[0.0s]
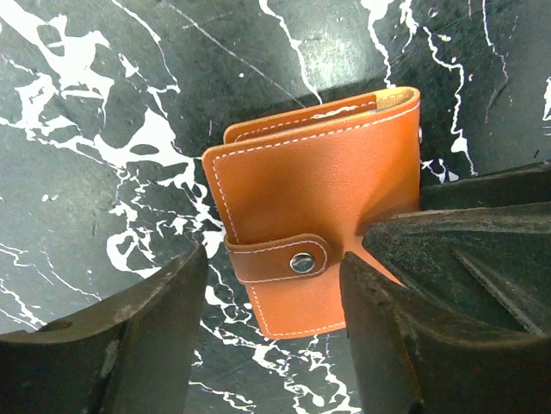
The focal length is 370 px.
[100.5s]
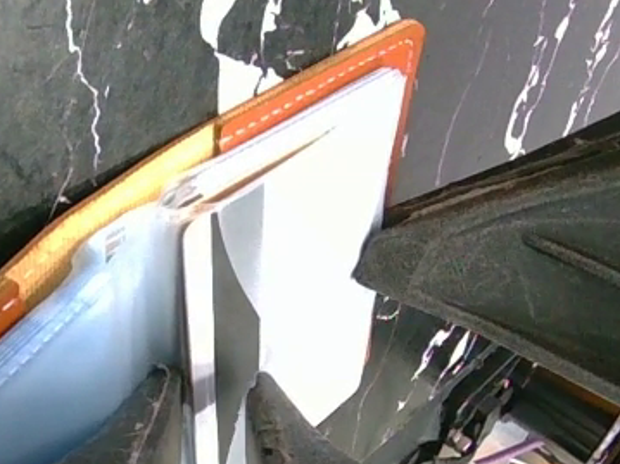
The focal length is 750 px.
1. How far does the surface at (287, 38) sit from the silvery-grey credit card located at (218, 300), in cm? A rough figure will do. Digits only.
5
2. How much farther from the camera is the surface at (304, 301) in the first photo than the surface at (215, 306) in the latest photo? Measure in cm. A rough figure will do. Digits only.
3
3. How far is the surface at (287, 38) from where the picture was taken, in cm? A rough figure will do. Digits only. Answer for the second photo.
13
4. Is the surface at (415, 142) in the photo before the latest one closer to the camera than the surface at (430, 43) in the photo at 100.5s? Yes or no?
yes
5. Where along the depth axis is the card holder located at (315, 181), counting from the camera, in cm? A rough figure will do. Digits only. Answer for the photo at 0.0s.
13
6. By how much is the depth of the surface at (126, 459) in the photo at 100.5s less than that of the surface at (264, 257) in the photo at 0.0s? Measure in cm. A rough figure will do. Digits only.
5
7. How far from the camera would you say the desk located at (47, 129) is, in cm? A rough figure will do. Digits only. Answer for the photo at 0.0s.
13
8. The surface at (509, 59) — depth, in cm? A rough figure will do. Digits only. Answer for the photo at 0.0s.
14
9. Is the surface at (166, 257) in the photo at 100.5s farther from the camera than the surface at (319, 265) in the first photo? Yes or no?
no
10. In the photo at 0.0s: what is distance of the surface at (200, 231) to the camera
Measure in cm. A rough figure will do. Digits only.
16
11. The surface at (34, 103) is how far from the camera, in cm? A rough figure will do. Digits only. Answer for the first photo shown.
12
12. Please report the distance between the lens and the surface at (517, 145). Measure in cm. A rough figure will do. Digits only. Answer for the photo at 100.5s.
26
